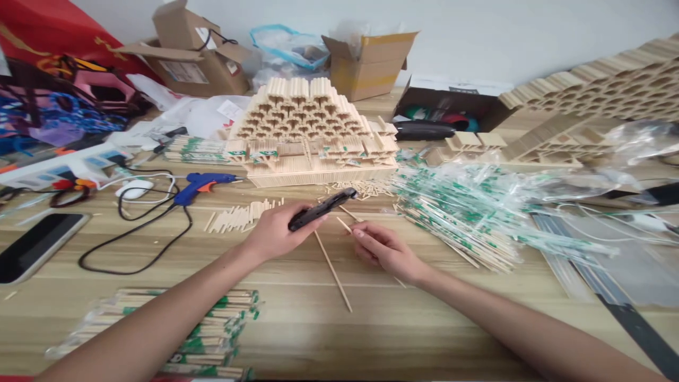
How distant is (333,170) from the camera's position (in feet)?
1.304

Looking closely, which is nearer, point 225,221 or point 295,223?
point 295,223

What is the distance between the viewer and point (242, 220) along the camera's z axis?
1.229 ft

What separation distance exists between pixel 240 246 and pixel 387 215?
30.3cm

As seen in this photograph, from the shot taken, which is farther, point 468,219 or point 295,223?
point 468,219

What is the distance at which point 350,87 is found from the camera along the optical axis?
2.539 feet

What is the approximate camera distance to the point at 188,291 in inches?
8.69

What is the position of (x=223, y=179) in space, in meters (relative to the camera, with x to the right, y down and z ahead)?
(-0.281, -0.034, 0.438)

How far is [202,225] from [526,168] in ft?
2.858

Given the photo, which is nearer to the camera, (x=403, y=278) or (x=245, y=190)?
(x=403, y=278)

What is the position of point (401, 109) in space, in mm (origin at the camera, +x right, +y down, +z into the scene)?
(307, -467, 738)

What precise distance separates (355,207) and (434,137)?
526 millimetres

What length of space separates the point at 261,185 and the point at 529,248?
0.622 m

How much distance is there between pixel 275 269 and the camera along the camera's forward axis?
311 millimetres

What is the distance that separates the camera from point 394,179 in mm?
458

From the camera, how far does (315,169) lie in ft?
1.290

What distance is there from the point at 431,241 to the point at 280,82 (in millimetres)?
452

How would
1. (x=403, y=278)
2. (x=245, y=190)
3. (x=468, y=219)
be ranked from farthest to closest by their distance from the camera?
(x=245, y=190), (x=468, y=219), (x=403, y=278)

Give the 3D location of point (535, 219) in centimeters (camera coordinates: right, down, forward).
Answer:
(52.8, 10.1, 43.6)

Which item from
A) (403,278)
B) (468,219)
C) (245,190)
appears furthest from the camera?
(245,190)

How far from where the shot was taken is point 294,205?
0.936ft

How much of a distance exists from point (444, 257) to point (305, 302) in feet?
0.928

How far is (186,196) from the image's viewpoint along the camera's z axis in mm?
399
